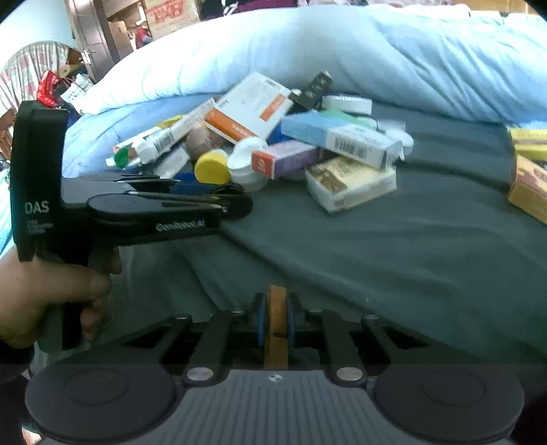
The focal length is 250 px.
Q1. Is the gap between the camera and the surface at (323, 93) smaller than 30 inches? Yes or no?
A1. yes

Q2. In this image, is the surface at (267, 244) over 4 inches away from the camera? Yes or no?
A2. yes

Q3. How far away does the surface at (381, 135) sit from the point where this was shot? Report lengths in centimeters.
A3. 22.4 centimeters

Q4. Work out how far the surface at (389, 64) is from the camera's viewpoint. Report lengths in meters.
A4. 0.333 meters

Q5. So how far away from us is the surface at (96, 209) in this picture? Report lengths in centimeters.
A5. 11.3 centimeters

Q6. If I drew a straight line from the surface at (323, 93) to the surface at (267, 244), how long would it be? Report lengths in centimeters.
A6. 25.0 centimeters

